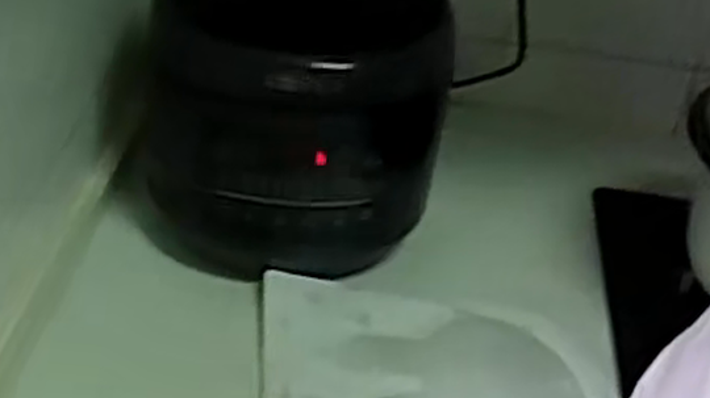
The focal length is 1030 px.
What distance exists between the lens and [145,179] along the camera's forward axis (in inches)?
35.95

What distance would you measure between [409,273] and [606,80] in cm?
30.9

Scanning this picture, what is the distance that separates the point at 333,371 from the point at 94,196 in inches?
11.69

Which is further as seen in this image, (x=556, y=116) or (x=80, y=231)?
(x=556, y=116)

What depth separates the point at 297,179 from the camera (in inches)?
33.33

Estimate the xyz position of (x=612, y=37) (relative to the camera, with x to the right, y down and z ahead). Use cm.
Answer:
(26.7, -16.9, 112.1)

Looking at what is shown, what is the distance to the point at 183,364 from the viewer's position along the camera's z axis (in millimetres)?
817

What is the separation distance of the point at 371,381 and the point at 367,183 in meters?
0.17

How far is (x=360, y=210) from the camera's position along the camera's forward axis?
0.89 metres

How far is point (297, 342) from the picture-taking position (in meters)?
0.84

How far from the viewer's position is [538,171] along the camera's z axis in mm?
1137

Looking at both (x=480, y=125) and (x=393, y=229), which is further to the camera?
(x=480, y=125)

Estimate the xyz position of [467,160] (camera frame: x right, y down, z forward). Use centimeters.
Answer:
(11.9, -4.0, 112.4)

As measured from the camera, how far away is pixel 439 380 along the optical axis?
801mm

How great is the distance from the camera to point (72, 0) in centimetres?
100.3

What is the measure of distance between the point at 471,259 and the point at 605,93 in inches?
9.77

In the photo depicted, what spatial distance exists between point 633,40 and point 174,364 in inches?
24.05

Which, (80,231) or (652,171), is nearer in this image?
(80,231)

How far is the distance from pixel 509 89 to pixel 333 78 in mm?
366

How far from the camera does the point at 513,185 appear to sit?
1114 mm

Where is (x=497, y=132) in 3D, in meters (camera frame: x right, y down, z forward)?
(0.152, -0.072, 1.140)
